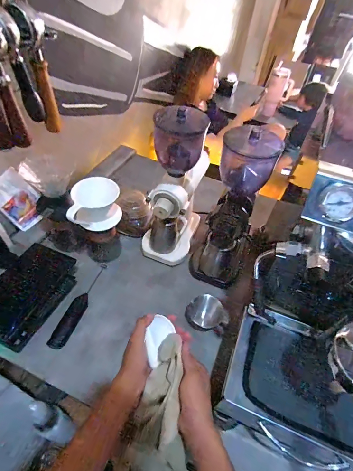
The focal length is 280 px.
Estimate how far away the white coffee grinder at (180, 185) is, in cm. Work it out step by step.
Edges: (185, 106), (169, 266)
True size: about 37.7 cm
Size in the image = sqrt((185 - 169)^2 + (266 - 106)^2) = 161 px
Distance from the camera = focal length * true size / size in the image = 280 * 37.7 / 161 = 65.6 cm
